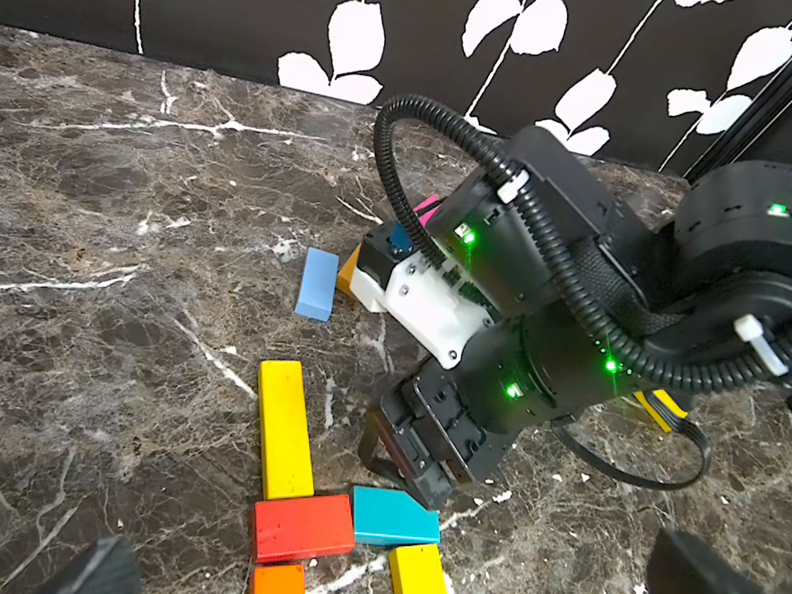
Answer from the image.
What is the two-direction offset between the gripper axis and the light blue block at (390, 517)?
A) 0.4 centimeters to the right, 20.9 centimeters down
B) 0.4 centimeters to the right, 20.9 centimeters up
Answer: A)
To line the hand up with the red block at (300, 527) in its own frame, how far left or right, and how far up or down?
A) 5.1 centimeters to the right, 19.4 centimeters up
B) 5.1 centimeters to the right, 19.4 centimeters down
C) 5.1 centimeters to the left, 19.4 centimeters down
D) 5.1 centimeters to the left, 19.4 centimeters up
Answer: C)
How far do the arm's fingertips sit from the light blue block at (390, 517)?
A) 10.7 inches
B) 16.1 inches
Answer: A)
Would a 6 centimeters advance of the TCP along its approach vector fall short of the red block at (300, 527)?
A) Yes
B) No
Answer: A)
